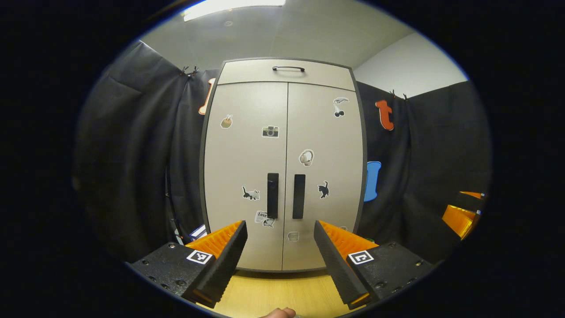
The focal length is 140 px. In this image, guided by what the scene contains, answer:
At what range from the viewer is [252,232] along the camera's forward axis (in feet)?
1.232

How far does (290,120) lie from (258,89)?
159 mm

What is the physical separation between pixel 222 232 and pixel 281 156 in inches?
11.48

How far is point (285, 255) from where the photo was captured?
0.375 meters

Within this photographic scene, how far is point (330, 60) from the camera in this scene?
145.0cm

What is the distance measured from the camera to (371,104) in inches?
29.57

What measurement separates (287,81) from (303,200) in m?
0.414

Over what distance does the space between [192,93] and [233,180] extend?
0.781 meters

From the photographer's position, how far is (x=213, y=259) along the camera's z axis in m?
0.064

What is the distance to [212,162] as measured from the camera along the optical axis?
378 millimetres

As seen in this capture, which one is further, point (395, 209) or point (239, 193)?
point (395, 209)

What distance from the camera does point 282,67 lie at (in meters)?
0.391

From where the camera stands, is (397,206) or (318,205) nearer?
(318,205)

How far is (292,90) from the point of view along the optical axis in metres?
0.389

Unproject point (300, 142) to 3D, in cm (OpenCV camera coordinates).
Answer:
(5.3, -5.8, 38.5)

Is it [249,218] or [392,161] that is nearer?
[249,218]

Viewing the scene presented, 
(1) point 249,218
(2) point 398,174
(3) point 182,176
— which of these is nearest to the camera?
(1) point 249,218

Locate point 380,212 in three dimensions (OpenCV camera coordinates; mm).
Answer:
(703, 414, 764)

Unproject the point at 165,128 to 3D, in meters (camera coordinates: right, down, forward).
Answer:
(-0.657, -0.210, 0.575)

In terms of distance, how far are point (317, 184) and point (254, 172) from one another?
17.9cm

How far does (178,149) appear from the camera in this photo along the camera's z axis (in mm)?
669

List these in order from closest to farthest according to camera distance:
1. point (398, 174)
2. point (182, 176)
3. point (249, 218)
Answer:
point (249, 218)
point (182, 176)
point (398, 174)

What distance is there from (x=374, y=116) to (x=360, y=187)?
2.254 feet
